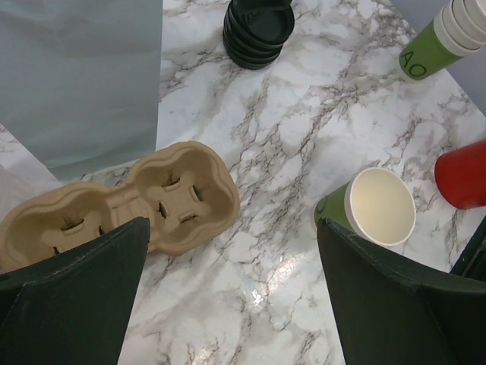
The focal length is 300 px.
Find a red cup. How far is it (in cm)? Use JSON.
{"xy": [461, 167], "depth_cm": 47.3}
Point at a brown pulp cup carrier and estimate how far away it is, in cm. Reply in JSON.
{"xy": [179, 186], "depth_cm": 34.4}
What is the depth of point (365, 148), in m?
0.483
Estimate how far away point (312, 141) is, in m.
0.454
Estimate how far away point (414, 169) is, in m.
0.504
